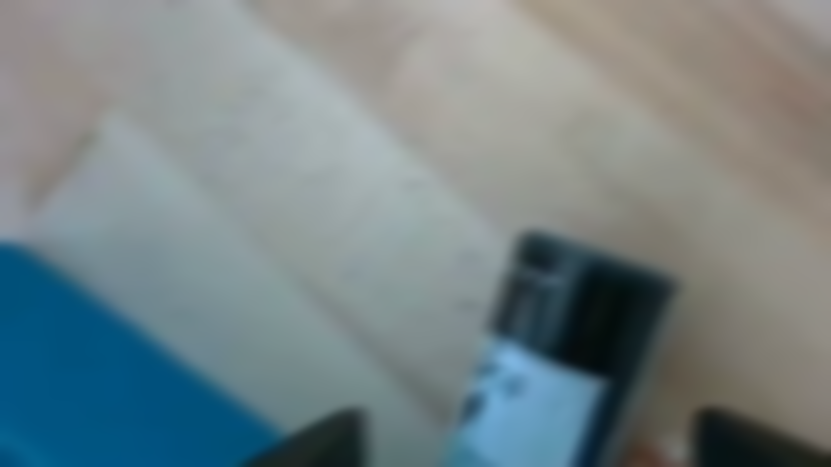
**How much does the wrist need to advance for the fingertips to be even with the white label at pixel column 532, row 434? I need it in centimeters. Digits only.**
0.8

